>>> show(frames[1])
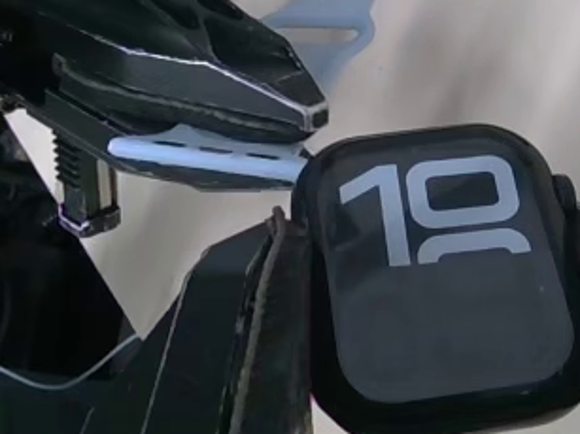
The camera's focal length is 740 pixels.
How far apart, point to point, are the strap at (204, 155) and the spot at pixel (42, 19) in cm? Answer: Around 3.6 cm
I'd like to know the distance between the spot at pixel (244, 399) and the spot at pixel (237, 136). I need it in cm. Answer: Around 5.2 cm
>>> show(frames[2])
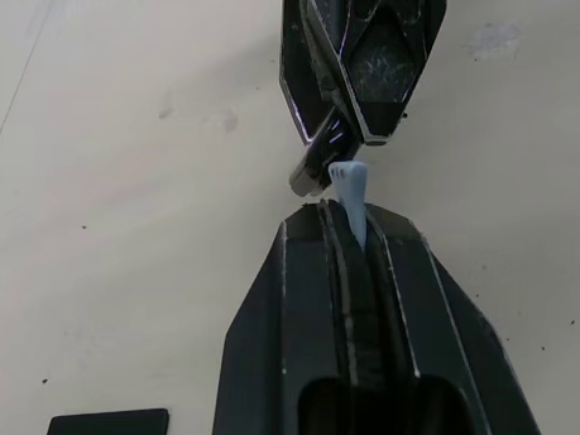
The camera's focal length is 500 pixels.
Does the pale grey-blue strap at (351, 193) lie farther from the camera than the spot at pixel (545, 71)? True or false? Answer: False
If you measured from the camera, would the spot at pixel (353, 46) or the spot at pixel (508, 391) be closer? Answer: The spot at pixel (508, 391)
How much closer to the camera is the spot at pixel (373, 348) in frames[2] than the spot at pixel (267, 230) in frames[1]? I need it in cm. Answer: 3.0 cm
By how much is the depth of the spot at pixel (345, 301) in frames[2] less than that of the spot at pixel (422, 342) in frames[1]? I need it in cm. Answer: 2.1 cm
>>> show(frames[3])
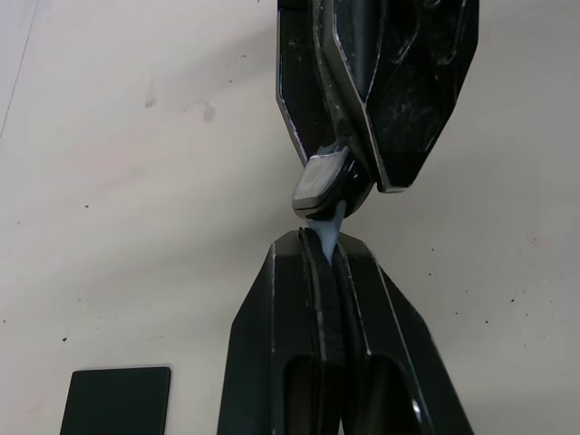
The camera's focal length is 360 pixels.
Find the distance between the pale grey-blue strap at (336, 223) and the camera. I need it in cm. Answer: Around 8.0 cm
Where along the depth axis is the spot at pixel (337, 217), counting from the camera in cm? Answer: Around 7.8 cm
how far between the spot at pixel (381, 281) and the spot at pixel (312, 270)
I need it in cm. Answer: Around 1.4 cm
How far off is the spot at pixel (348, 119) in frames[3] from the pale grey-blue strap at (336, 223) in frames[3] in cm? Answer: Around 2.4 cm
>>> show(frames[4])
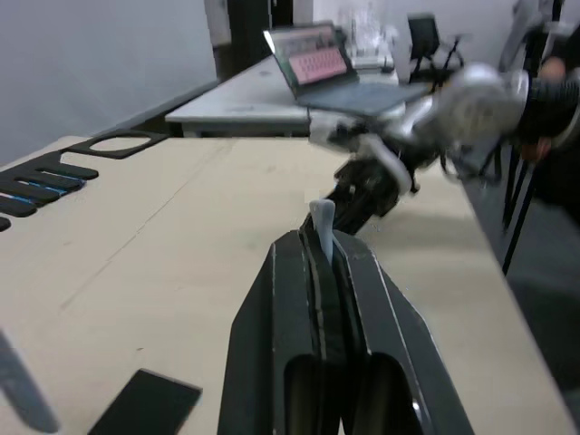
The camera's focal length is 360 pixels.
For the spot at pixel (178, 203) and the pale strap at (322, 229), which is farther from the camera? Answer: The spot at pixel (178, 203)
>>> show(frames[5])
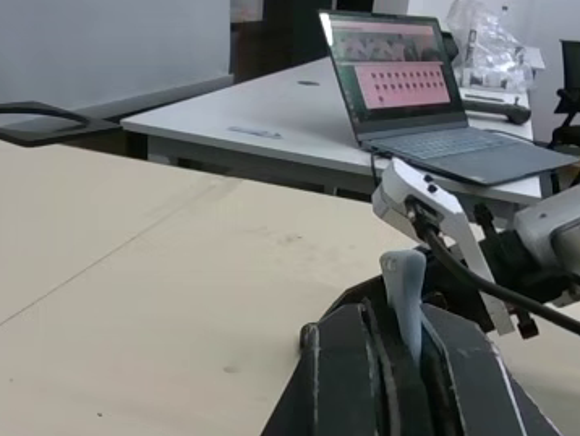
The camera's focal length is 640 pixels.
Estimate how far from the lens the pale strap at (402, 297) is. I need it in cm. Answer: Around 7.8 cm
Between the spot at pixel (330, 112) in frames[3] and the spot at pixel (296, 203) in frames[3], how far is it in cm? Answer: Around 2.3 cm
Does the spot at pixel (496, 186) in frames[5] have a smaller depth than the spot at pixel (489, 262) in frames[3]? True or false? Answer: False
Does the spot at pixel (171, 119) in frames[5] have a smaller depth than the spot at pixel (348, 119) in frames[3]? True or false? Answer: False
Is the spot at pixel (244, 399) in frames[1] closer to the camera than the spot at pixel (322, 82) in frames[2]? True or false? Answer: True
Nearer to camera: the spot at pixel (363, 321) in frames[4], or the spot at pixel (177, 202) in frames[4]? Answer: The spot at pixel (363, 321) in frames[4]
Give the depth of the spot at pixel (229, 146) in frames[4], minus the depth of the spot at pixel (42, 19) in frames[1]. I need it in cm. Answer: 57.0 cm
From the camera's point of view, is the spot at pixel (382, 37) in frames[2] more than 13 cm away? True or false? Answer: False
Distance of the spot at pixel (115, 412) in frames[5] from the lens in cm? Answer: Around 33.4 cm
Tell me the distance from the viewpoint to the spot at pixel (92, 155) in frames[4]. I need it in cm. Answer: Around 69.8 cm
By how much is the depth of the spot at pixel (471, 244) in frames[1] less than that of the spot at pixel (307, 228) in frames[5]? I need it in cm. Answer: 53.0 cm
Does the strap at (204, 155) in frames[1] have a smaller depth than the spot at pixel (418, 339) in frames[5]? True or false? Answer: False
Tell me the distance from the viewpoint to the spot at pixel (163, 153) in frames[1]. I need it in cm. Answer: Around 10.9 cm
